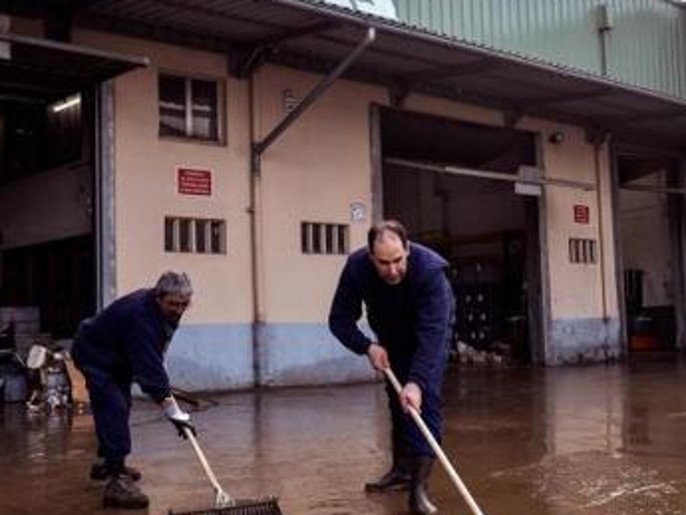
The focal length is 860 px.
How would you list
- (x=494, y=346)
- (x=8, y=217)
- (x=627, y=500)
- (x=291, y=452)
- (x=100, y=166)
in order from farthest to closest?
(x=494, y=346)
(x=8, y=217)
(x=100, y=166)
(x=291, y=452)
(x=627, y=500)

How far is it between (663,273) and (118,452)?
694 inches

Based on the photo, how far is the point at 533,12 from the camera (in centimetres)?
1480

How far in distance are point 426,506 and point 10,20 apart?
8.78 m

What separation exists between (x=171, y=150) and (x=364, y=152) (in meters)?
3.43

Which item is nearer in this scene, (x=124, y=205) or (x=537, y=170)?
(x=124, y=205)

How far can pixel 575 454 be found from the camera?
5.78 meters

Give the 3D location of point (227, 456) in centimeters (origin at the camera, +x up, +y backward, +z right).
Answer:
(-144, -618, -83)

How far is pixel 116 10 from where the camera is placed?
422 inches

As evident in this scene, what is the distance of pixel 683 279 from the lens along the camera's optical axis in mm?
19044

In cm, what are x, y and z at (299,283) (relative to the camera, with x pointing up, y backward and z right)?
(-38, -1260, -64)

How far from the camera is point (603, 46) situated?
52.9 feet

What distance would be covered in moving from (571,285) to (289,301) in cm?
676

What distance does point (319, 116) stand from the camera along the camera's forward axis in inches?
518

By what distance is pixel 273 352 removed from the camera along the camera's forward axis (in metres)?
12.2

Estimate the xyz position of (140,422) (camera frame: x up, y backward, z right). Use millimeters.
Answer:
(-1638, -8493, -2011)

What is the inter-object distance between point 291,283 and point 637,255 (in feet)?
36.9

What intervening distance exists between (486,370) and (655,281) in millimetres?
6956

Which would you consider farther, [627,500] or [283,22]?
[283,22]

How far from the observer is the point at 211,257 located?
11695 millimetres

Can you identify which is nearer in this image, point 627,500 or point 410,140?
point 627,500

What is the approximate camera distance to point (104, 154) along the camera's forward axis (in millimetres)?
10814

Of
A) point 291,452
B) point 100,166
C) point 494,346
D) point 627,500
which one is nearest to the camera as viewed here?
point 627,500
